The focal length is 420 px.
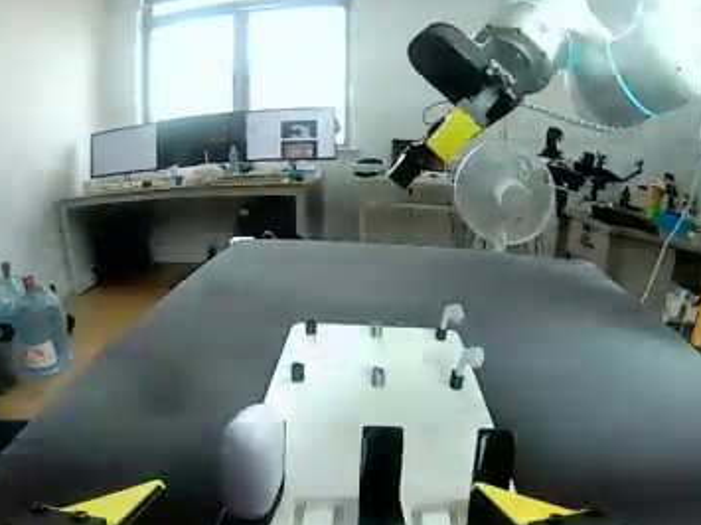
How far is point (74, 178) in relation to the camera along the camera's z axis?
2426mm

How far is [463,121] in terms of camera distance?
294mm

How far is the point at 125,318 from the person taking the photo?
2.125 meters

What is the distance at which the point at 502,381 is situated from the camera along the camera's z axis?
0.315 m

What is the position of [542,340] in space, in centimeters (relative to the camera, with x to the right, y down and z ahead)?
(19.9, 7.3, 39.2)

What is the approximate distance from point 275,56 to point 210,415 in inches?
118.09

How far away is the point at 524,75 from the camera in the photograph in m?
0.365

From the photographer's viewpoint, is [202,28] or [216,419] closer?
[216,419]

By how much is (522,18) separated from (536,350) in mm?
346

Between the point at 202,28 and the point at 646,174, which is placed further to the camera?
the point at 202,28

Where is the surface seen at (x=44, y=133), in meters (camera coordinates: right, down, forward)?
(-1.926, -0.951, 2.079)

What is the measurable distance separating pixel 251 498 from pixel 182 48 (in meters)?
3.380

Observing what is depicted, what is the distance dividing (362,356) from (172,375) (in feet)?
0.521

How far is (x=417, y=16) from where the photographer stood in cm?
253.3

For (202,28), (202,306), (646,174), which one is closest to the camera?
(202,306)

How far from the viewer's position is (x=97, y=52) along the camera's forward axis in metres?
2.475

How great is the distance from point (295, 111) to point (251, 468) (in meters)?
2.573

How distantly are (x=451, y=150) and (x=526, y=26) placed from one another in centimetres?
20.8

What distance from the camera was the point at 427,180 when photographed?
239.2 cm

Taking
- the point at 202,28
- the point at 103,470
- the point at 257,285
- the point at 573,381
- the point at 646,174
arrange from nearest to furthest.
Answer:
the point at 103,470 < the point at 573,381 < the point at 257,285 < the point at 646,174 < the point at 202,28

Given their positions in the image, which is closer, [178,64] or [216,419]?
[216,419]

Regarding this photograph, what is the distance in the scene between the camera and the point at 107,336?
190.4 centimetres

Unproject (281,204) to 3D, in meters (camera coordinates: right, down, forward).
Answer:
(-0.401, -0.350, 2.424)
